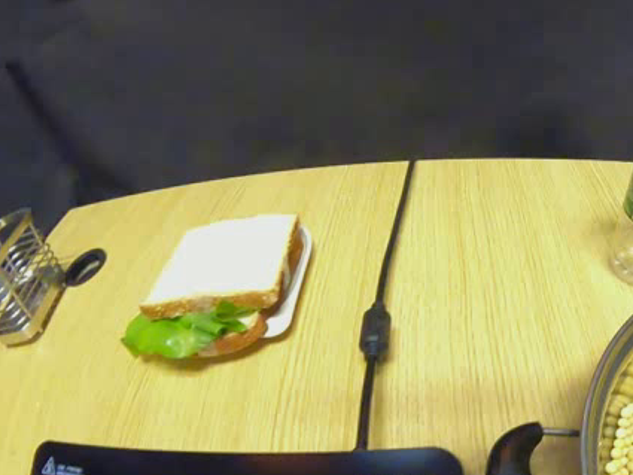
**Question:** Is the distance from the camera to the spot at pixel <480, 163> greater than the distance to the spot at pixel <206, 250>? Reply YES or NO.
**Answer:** YES

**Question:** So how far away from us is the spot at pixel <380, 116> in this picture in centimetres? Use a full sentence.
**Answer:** From where the picture was taken, the spot at pixel <380, 116> is about 51.3 centimetres away.

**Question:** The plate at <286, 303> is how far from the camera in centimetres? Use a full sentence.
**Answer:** The estimated depth of the plate at <286, 303> from the camera is 31.9 centimetres.

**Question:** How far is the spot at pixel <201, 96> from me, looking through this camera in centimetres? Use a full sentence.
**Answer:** In camera coordinates, the spot at pixel <201, 96> has a depth of 52.5 centimetres.

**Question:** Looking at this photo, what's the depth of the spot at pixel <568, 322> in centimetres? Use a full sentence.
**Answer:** The camera is separated from the spot at pixel <568, 322> by 26.3 centimetres.

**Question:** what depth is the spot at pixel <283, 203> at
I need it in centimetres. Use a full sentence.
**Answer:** The depth of the spot at pixel <283, 203> is 45.9 centimetres.

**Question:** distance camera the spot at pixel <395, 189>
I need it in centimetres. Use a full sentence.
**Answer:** The range from the camera to the spot at pixel <395, 189> is 44.5 centimetres.

